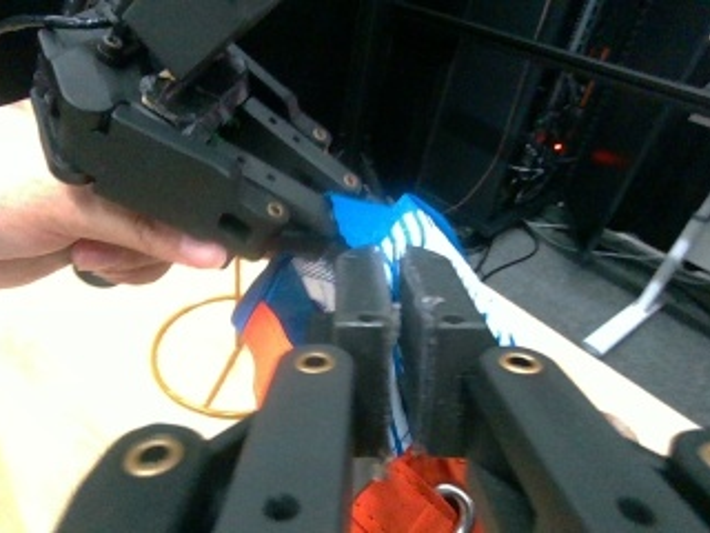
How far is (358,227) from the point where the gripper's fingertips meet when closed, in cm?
4.9

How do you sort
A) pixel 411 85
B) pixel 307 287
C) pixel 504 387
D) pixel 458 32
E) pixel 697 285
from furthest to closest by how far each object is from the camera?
pixel 697 285, pixel 411 85, pixel 458 32, pixel 307 287, pixel 504 387

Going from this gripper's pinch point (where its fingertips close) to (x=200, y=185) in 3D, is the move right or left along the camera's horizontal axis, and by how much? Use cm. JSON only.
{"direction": "left", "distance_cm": 4.7}

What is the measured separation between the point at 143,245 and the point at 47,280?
44.5 cm

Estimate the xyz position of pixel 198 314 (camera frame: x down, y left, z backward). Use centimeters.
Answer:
(5.0, 16.4, -49.8)

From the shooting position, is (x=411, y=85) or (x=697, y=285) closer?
(x=411, y=85)

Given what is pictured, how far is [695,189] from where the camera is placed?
163.7 cm

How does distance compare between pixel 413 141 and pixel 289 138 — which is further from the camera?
pixel 413 141

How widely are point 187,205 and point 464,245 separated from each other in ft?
5.84

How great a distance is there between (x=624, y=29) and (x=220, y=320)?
188.9 cm

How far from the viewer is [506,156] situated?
5.143 ft

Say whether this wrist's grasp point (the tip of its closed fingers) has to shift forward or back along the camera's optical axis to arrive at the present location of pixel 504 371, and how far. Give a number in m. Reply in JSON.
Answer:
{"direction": "back", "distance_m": 0.043}

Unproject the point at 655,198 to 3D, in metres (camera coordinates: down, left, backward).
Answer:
(-0.240, -1.065, -1.734)

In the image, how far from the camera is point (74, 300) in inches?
19.06

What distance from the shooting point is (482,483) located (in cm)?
7.0

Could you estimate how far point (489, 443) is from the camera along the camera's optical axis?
0.232 ft

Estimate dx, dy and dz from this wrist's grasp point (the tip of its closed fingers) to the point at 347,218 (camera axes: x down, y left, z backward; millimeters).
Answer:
(-24, 8, -47)

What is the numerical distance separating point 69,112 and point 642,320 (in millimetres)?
1854

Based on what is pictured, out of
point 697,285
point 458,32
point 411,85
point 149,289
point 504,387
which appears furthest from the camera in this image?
point 697,285

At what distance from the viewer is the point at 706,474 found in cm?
5.3

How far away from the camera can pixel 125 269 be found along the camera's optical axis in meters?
0.17

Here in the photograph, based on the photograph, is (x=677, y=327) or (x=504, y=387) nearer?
(x=504, y=387)

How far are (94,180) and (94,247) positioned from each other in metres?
0.04

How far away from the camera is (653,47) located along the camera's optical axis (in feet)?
5.05

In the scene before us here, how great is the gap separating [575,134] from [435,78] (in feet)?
2.54

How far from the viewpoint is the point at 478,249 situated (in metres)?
1.87

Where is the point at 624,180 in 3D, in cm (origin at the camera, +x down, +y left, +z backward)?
(-26.8, -84.3, -152.9)
